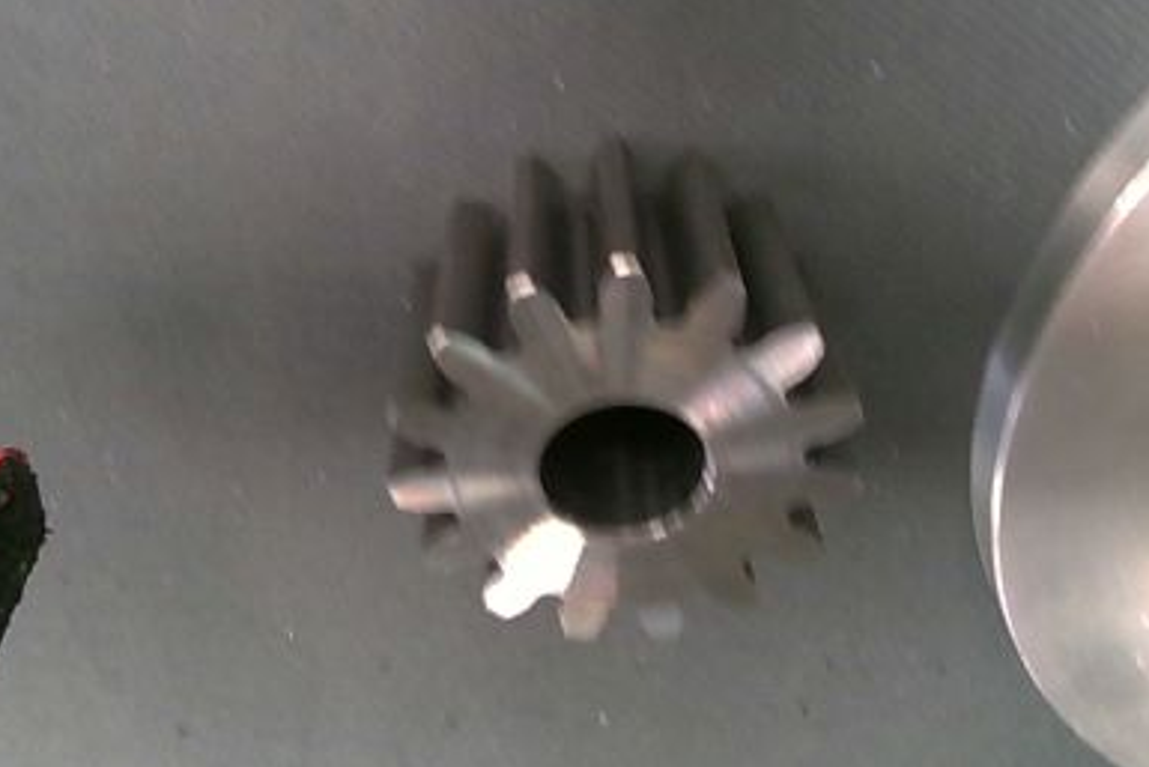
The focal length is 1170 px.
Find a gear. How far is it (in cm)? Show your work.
Position in the image: (616, 404)
Endpoints: (392, 488), (807, 305)
Size in the image = √((807 − 392)² + (488 − 305)²) = 454 px
Physical size ≈ 4.2 cm
Distance = focal length × physical size / size in the image = 1170 × 4.2 / 454 = 10.8 cm
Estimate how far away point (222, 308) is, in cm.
12.3
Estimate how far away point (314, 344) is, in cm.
12.5
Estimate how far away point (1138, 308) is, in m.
0.11
